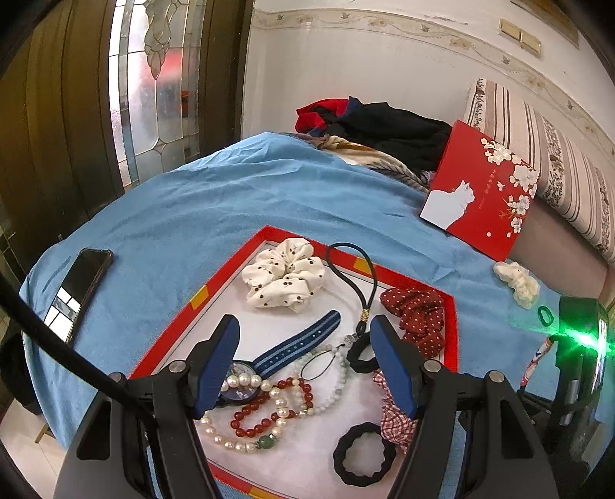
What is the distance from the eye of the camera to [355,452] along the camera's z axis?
141mm

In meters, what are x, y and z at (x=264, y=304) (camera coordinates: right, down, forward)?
(-0.041, 0.047, 0.229)

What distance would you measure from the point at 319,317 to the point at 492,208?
42.6 cm

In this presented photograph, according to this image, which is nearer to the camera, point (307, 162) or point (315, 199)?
point (315, 199)

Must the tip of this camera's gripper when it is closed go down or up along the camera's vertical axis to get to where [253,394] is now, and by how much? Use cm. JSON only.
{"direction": "down", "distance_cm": 7.2}

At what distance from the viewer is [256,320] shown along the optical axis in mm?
225

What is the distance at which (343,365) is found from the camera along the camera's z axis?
20.0 centimetres

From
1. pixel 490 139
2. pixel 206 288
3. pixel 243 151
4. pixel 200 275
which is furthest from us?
pixel 243 151

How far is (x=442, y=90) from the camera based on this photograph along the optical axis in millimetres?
542

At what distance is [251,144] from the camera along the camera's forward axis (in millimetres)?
531

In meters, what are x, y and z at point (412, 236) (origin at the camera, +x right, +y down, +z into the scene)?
(0.189, -0.037, 0.388)

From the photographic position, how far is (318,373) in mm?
192

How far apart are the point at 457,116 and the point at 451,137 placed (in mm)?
369

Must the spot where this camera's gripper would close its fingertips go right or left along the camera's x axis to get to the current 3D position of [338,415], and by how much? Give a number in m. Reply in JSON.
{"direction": "right", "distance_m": 0.028}

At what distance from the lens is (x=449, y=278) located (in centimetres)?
32.4

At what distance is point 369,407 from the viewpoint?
0.565ft

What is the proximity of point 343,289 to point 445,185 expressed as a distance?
0.326 metres

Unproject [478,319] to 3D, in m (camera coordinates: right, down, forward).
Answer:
(0.250, 0.091, 0.266)

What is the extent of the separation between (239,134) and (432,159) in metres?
0.807

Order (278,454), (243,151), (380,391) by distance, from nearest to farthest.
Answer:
(278,454) < (380,391) < (243,151)

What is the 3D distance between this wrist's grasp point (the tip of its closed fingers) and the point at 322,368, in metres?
0.094

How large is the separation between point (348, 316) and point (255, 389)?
0.125m

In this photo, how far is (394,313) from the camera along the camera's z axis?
242mm

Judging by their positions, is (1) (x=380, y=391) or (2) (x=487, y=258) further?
(2) (x=487, y=258)

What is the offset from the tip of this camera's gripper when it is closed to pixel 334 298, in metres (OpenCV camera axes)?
(0.032, 0.011, 0.129)

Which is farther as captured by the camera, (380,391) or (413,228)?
(413,228)

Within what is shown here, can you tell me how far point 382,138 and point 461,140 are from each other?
269 millimetres
